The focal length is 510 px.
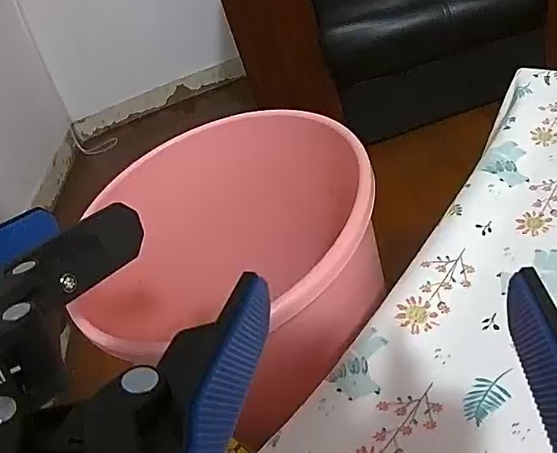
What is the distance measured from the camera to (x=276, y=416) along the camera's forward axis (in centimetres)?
32.0

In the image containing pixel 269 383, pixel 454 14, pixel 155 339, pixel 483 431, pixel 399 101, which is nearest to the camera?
pixel 483 431

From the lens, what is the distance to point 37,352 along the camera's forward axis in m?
0.09

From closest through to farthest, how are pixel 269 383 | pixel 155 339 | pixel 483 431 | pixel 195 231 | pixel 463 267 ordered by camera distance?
pixel 483 431 < pixel 463 267 < pixel 269 383 < pixel 155 339 < pixel 195 231

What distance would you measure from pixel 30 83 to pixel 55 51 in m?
0.18

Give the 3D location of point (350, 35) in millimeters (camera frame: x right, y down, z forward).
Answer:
(145, -402, 1011)

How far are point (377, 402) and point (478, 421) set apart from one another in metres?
0.05

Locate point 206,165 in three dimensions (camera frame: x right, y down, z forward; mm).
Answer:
(-62, -49, 424)

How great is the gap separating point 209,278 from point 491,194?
26.6 centimetres

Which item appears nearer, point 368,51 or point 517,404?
point 517,404

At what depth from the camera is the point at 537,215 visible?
0.27 metres

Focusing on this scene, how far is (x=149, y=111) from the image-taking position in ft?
6.15

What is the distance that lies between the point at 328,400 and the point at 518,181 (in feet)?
0.59

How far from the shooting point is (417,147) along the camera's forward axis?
1.17m

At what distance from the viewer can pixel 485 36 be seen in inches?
40.14

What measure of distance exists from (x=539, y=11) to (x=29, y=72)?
1.63 m

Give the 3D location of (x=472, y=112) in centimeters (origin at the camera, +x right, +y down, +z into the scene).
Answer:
(48.5, -28.6, 118.9)

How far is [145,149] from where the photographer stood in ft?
5.42

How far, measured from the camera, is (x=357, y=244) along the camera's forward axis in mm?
268

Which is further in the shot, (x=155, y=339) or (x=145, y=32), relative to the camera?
(x=145, y=32)

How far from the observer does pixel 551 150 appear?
0.30 meters

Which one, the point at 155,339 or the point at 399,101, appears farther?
the point at 399,101

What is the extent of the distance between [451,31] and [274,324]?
968 millimetres
